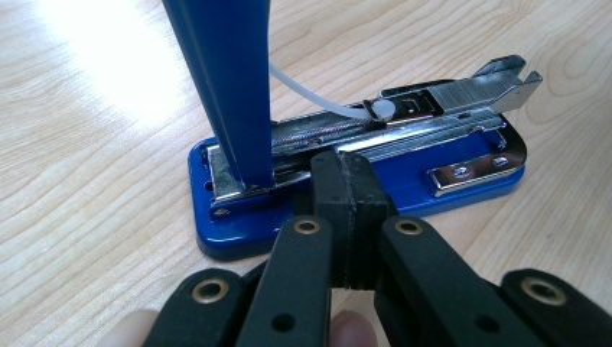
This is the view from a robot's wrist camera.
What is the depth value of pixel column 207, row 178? 0.12 metres
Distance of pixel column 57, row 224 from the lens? 0.11 metres
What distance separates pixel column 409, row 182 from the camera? 0.12 metres
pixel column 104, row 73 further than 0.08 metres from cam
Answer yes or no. yes
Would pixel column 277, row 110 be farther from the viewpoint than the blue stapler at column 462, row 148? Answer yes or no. yes
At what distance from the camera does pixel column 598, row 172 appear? 0.14 metres
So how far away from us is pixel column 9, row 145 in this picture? 0.13 metres
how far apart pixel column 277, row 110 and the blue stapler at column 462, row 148 0.08 metres
